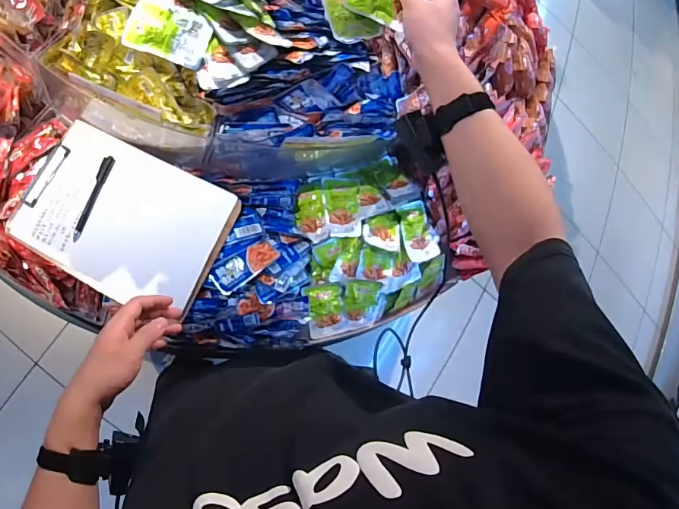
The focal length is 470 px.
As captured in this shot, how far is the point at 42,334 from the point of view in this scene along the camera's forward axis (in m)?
1.290

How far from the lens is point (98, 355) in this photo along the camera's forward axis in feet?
1.337

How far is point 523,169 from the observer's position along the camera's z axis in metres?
0.404

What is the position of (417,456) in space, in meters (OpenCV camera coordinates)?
(0.057, 0.135, 0.290)

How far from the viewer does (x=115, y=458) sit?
1.351 ft

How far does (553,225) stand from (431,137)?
6.36 inches

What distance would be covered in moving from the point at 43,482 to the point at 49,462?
0.024 metres

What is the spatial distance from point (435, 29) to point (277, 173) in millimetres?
404

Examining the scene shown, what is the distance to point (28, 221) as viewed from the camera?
0.585 metres

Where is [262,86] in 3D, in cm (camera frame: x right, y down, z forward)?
(-9.6, -21.7, 57.4)

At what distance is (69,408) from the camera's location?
37.5 cm

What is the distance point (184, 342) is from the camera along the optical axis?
2.224ft

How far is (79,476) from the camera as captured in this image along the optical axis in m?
0.373

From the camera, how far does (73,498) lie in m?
0.357

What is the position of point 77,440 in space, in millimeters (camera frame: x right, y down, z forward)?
(-237, 190, 375)
